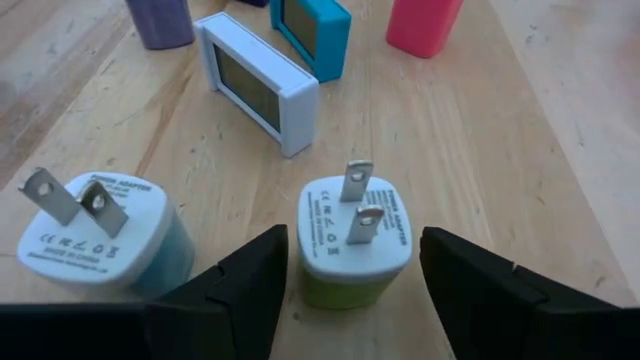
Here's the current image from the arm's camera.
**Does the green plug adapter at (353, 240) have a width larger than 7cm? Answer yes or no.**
No.

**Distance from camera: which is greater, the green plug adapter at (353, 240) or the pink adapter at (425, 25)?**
The pink adapter.

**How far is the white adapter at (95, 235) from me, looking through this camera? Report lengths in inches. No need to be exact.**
~3in.

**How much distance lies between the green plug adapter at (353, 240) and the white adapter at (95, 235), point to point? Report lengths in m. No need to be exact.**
~0.06m.

